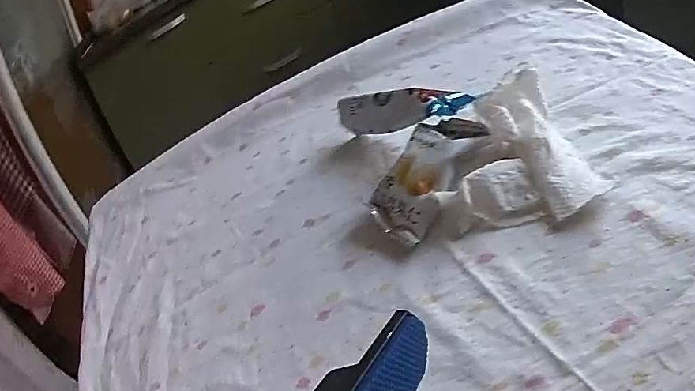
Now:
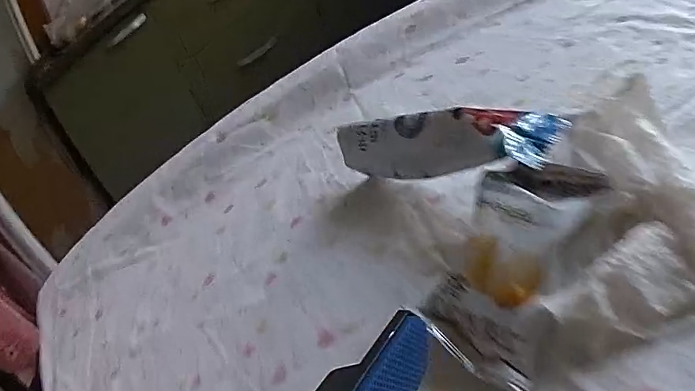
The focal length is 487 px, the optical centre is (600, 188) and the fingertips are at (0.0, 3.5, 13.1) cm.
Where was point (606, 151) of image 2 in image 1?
[493, 115]
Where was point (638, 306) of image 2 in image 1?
[492, 204]
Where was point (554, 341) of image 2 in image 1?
[439, 221]
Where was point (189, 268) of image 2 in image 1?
[222, 189]
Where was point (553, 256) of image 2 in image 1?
[447, 170]
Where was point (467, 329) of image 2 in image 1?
[389, 208]
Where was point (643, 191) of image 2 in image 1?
[511, 140]
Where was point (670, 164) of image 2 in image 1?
[533, 125]
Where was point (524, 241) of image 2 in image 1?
[429, 157]
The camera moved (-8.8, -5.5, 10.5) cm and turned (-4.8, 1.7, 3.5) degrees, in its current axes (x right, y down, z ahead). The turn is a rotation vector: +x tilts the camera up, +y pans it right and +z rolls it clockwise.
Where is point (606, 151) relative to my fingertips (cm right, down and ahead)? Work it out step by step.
Match in image 1: (493, 115)
Lens distortion: small
Corrected for the turn = (493, 115) rotated by (4.8, -1.7, -3.5) degrees = (470, 79)
Parallax in x = 470 - 606 = -136 px
Pixels from centre = 470 - 600 = -130 px
Depth = (focal length · move right - pixels from centre · move ahead) / parallax = (487 · (-8.8) - (-130) · 10.5) / (-136) = (-4285.6 - (-1365)) / (-136) = -2920.6 / (-136) = 21.5 cm
Right of the camera = (x - centre x) · depth / focal length = (606 - 600) · 21.5 / 487 = 0.3 cm
Down from the camera = (y - centre y) · depth / focal length = (151 - 188) · 21.5 / 487 = -1.6 cm
Offset = (right, down, depth) - fingertips = (0.3, -1.6, 21.5) - (0.0, 3.5, 13.1) = (0.3, -5.1, 8.4) cm
Would the fingertips close on that exact spot? no
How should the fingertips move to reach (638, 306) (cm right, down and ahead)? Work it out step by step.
Match in image 1: (492, 204)
Lens distortion: small
Corrected for the turn = (492, 204) rotated by (4.8, -1.7, -3.5) degrees = (477, 170)
Parallax in x = 477 - 638 = -161 px
Pixels from centre = 477 - 600 = -123 px
Depth = (focal length · move right - pixels from centre · move ahead) / parallax = (487 · (-8.8) - (-123) · 10.5) / (-161) = (-4285.6 - (-1291.5)) / (-161) = -2994.1 / (-161) = 18.6 cm
Right of the camera = (x - centre x) · depth / focal length = (638 - 600) · 18.6 / 487 = 1.5 cm
Down from the camera = (y - centre y) · depth / focal length = (306 - 188) · 18.6 / 487 = 4.5 cm
Offset = (right, down, depth) - fingertips = (1.5, 4.5, 18.6) - (0.0, 3.5, 13.1) = (1.5, 1.0, 5.5) cm
Would the fingertips close on that exact spot? no
